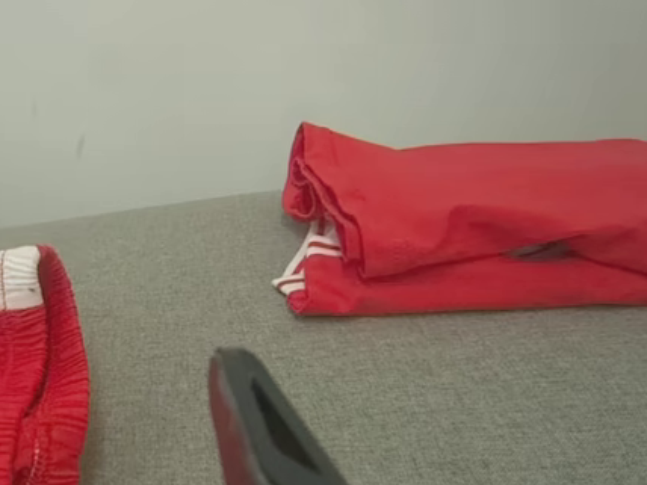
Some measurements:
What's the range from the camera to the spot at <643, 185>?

Maybe 33.2cm.

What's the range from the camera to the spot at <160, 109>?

Maybe 49.6cm.

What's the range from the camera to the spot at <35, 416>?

Maybe 19.6cm.

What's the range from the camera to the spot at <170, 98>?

Maybe 49.6cm.

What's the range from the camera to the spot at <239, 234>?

Maybe 34.4cm.

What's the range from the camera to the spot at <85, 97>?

Maybe 47.9cm.

